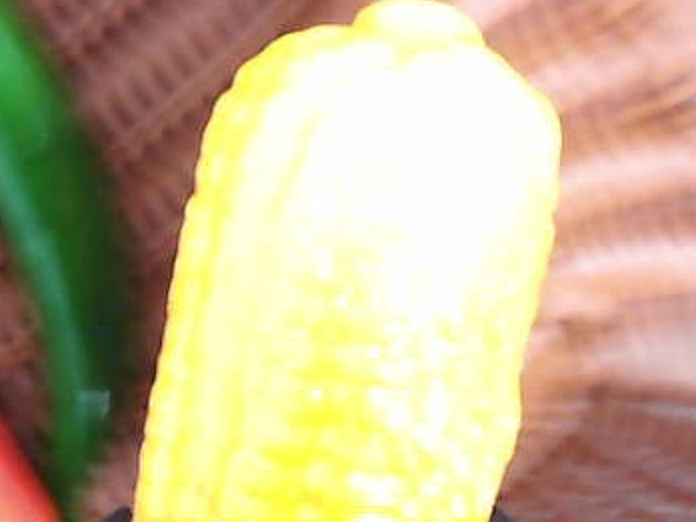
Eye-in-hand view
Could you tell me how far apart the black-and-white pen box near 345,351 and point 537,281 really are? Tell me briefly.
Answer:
I don't see any black-and-white pen box in this image.
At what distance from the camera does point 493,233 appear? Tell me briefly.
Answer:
Close to 9.6 cm.
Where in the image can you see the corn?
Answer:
339,429
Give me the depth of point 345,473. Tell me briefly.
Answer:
It's 9.3 cm away.
